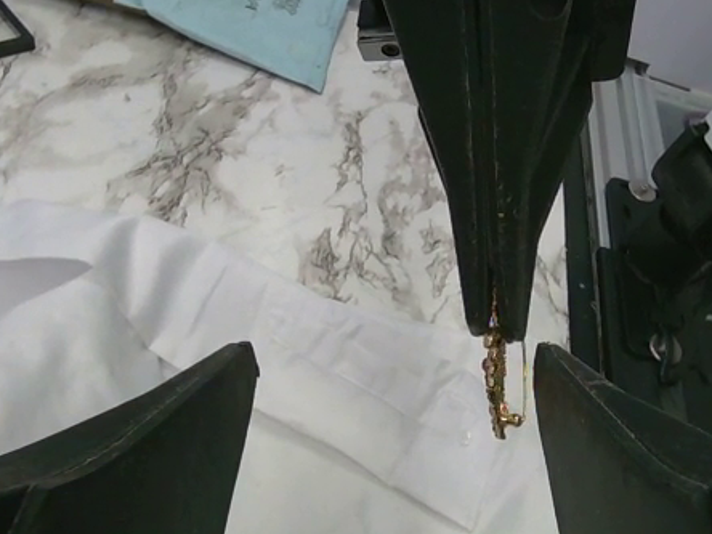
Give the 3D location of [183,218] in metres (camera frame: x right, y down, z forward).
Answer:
(-0.126, -0.035, 0.479)

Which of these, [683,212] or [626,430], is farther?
[683,212]

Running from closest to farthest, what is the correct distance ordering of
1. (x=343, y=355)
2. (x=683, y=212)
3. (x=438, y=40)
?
(x=438, y=40), (x=343, y=355), (x=683, y=212)

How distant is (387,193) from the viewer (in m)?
0.54

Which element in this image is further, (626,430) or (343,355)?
(343,355)

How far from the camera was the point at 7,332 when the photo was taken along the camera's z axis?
1.077ft

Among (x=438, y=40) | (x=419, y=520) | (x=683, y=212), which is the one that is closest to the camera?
(x=438, y=40)

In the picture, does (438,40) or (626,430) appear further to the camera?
(438,40)

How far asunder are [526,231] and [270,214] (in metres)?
0.37

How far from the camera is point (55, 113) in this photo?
20.05 inches

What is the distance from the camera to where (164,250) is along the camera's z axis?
0.41m

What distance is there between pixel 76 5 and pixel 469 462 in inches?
20.19

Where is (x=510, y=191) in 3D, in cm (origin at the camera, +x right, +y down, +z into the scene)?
(3.5, -1.7, 13.8)

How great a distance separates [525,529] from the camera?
0.39m

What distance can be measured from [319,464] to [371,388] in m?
0.06

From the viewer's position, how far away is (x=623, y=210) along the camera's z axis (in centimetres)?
57.9

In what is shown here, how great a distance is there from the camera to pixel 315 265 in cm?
47.9

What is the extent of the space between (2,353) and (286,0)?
1.438 ft

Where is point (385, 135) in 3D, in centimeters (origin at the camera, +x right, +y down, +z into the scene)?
(2.8, -12.0, 57.6)

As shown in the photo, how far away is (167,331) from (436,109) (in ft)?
1.01

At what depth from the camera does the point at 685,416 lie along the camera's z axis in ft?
1.53

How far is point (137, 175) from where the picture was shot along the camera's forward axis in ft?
1.61

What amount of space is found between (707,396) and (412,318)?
25.3cm
